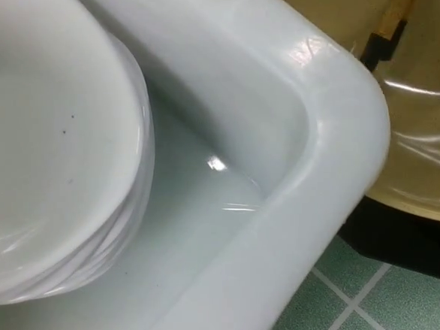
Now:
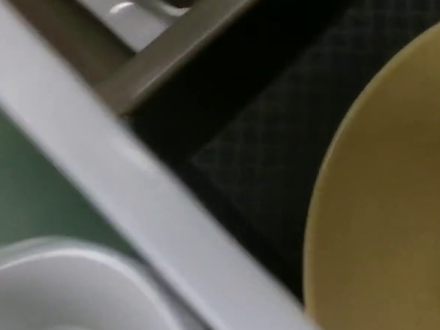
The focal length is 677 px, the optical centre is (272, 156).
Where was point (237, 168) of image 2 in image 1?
out of view
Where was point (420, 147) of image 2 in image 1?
out of view
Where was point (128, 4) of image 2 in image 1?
out of view
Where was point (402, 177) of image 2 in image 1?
out of view
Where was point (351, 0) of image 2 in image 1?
out of view
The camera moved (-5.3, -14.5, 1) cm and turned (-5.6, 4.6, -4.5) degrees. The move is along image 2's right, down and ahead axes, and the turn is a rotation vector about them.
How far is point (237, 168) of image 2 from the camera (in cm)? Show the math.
In image 1: out of view, so can't triangulate
Estimated depth ~ 34.4 cm
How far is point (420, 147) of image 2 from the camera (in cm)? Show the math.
In image 1: out of view, so can't triangulate
Estimated depth ~ 30.9 cm
